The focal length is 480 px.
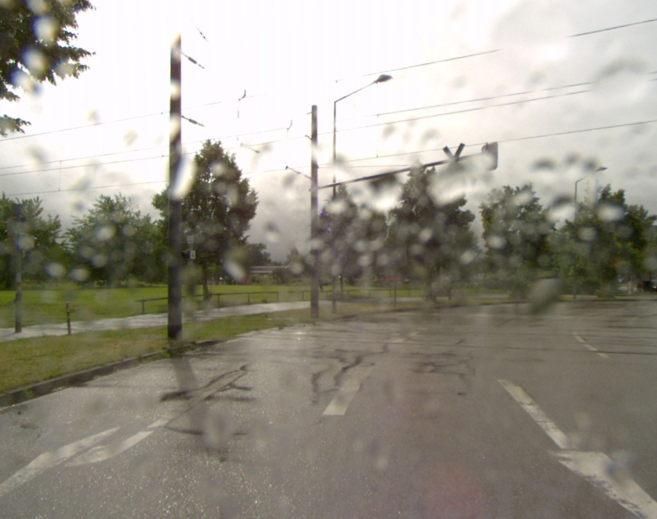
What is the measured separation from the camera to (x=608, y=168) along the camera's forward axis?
35.7 metres

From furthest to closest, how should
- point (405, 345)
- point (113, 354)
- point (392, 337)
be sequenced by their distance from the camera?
point (392, 337) → point (405, 345) → point (113, 354)

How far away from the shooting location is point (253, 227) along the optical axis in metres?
30.5

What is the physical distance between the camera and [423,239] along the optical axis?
29.4m

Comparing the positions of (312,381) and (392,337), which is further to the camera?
(392,337)

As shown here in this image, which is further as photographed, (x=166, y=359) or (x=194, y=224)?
(x=194, y=224)

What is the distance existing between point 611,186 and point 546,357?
3685 cm

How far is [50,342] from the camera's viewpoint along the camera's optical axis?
40.7 feet

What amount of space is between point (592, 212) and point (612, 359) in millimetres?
36289

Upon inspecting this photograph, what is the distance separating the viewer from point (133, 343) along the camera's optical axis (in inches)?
474

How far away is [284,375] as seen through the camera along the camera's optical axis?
8359mm

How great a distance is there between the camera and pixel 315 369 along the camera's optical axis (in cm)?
889

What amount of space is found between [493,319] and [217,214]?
16.8m

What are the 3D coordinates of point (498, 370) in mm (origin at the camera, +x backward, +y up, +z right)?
(-8441, -1999, 3088)

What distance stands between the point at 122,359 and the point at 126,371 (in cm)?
80

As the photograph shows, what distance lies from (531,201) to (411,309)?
56.3 ft

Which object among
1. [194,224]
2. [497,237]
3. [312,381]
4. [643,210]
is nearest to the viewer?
[312,381]

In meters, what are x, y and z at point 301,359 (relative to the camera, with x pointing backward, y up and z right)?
(-9.97, -2.10, -0.51)

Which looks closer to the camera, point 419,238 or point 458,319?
point 458,319

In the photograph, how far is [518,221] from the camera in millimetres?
36743

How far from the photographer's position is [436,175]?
31.7 metres

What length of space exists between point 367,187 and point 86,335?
11.4 metres

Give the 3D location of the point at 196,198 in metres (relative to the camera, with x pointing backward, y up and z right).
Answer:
(-26.94, 3.27, -7.12)
